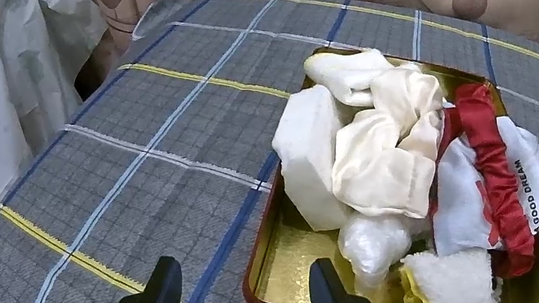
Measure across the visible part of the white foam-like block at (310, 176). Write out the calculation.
Actual span ≈ 9.1 cm
Opposite edges: (302, 90), (316, 230)
Span in the image = √((316 - 302)² + (230 - 90)²) = 141 px
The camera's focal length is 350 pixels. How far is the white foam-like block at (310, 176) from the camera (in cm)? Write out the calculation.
Depth = focal length × actual span / span in the image = 350 × 9.1 / 141 = 22.6 cm
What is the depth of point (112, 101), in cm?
34.3
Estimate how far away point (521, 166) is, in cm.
15.5
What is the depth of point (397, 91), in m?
0.197
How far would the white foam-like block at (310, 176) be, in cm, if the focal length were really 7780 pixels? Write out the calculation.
Depth = focal length × actual span / span in the image = 7780 × 9.1 / 141 = 502.1 cm
